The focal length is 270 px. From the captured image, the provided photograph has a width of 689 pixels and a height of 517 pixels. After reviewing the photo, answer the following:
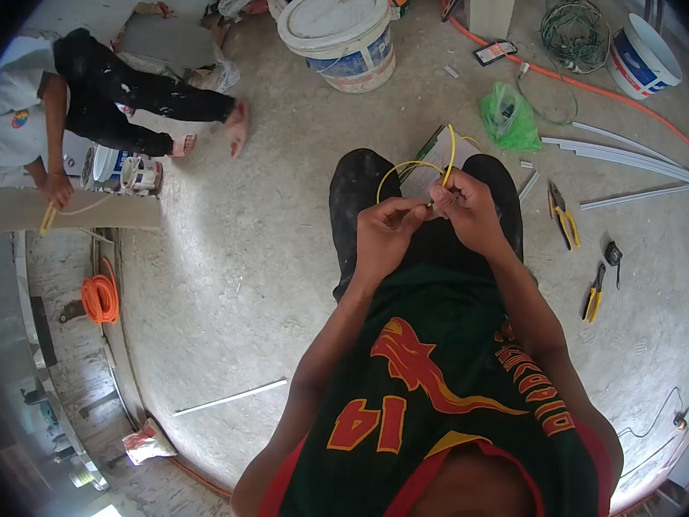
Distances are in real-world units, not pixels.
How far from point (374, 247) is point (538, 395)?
266mm

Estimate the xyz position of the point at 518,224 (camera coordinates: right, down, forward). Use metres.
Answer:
(0.367, -0.074, 0.469)

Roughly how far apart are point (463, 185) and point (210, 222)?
1.021m

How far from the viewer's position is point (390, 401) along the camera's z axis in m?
0.237

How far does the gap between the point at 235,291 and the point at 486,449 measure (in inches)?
39.68

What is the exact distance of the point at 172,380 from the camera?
123.7 centimetres

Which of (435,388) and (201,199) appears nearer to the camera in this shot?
(435,388)

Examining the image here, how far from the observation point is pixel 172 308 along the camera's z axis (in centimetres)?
114.9

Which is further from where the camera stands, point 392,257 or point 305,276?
point 305,276

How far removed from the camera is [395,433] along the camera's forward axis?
0.200 meters

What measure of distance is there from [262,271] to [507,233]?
2.649 ft

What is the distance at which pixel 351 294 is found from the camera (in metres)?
0.347

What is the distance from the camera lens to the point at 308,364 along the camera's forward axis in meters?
0.371

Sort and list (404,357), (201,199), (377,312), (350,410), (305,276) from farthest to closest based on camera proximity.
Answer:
(201,199) > (305,276) > (377,312) > (404,357) > (350,410)

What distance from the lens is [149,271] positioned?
3.888 feet

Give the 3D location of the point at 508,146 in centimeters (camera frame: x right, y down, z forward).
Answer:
(49.7, -34.8, 64.4)

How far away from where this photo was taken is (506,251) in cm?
28.3

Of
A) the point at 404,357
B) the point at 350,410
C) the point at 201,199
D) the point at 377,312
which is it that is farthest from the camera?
the point at 201,199

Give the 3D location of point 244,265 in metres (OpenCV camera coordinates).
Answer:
(-0.388, 0.024, 0.978)

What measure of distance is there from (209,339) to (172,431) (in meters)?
1.101

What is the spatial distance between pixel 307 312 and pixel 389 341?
0.589m

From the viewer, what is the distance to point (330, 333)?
1.202 ft
